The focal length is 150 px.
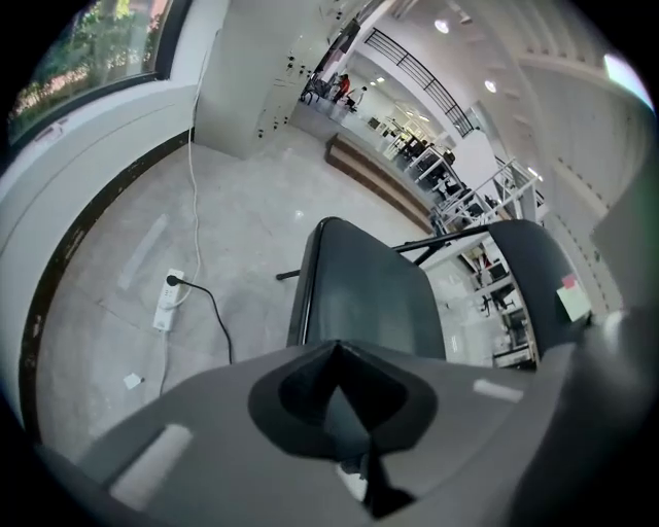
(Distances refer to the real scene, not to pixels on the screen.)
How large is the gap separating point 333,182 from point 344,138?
2.851 ft

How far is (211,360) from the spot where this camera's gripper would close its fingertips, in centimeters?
50.5

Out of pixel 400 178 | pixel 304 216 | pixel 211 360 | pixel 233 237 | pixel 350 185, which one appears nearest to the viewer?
pixel 211 360

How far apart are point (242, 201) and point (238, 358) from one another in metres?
0.68

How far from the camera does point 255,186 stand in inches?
29.74

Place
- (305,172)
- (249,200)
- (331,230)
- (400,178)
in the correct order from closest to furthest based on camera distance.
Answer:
(331,230) < (249,200) < (305,172) < (400,178)

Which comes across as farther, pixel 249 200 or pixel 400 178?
pixel 400 178

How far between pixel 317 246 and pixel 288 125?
2094 mm

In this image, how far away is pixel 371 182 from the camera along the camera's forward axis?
5.006 feet

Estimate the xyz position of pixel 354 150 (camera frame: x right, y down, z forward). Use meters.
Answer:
(0.243, -1.274, 1.516)

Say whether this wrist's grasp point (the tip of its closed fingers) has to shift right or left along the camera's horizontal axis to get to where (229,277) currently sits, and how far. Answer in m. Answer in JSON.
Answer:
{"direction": "left", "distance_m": 0.382}

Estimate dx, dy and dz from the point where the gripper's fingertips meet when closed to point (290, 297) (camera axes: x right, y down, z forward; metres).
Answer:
(-0.173, 0.082, 0.478)

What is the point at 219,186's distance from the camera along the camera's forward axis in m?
0.63

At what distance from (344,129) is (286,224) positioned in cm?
169.2

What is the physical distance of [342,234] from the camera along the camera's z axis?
29.3 cm

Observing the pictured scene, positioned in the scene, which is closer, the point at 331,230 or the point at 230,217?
the point at 331,230

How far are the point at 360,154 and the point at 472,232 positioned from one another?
1693 millimetres

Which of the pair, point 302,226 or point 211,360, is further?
point 302,226

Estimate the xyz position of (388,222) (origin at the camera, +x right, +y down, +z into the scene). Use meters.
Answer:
(0.538, -0.396, 1.431)

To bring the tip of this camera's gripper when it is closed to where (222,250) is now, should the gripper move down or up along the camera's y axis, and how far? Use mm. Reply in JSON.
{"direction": "up", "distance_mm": 103}

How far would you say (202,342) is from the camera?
1.183 feet

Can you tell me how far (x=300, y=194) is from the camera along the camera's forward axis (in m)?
0.92

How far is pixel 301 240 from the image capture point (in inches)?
29.59

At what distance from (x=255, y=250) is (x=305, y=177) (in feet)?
2.44

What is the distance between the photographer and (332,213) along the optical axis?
1003 millimetres

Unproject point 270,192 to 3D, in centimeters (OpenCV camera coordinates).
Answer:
(-35.1, -39.6, 79.0)

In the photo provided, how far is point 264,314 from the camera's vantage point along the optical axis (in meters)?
0.51
